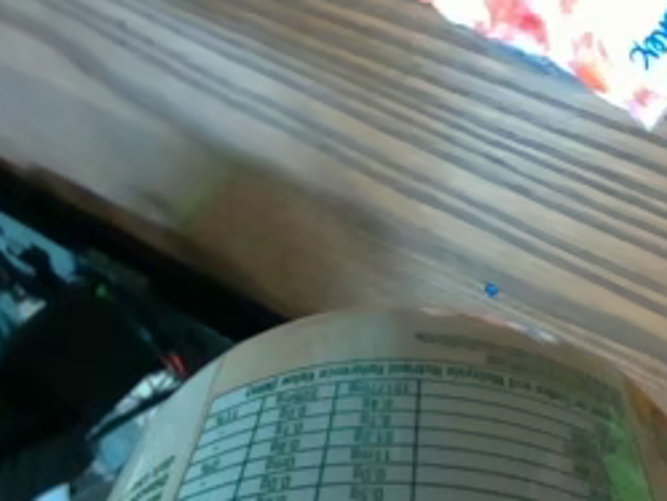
(1) Say the depth of the spot at 456,186. Answer in millimetres. Tell me briefly.
Solution: 293 mm, roughly.
(2) Along the viewing direction, how far away is the spot at 84,129, in millimetres? Tell me briefly.
Solution: Roughly 425 mm.
(3) Is the spot at 301,341 or is the spot at 33,304 the farther one from the camera? Answer in a sentence.
Solution: The more distant is the spot at 33,304.
(4) Given the spot at 504,111 and the spot at 290,488, return the one closer to the camera. Tell me briefly.
Solution: Looks like the spot at 290,488.
(5) How far does the spot at 279,196 lie from the point of view of this shot, in millimetres? Tell me briefly.
Solution: Maybe 361 mm.
(6) Estimate the distance that separates the spot at 504,111 and the spot at 84,129. Answer in millimetres. Tell me briefly.
Solution: About 235 mm.
(7) If I drew a straight line from the spot at 301,341 to the spot at 33,304, how long would it be, in millimetres? Tell me briefly.
Solution: Estimated: 455 mm.
